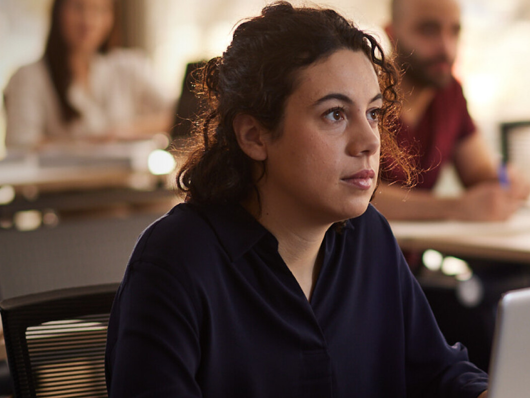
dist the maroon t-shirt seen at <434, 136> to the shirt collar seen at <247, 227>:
1.61 metres
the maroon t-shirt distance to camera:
3.61 metres
